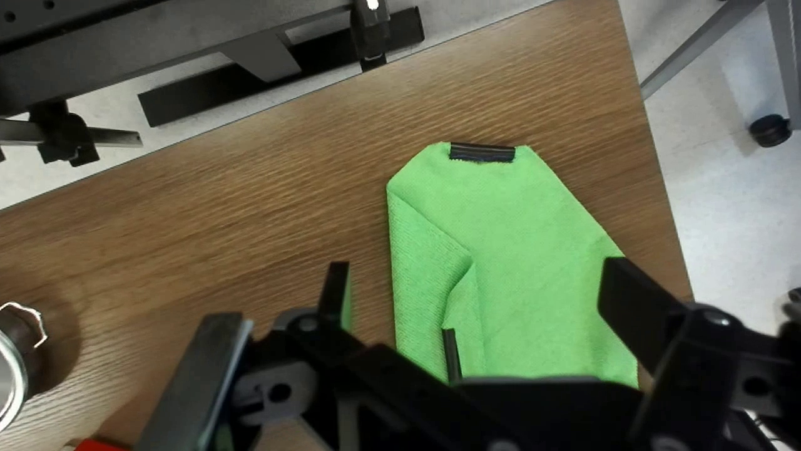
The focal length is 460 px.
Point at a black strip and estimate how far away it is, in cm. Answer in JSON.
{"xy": [471, 152], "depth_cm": 34.1}
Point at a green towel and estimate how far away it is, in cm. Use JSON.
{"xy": [502, 246], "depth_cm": 35.8}
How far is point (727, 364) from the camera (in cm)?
8.7
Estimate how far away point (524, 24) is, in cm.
33.3
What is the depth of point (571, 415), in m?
0.085
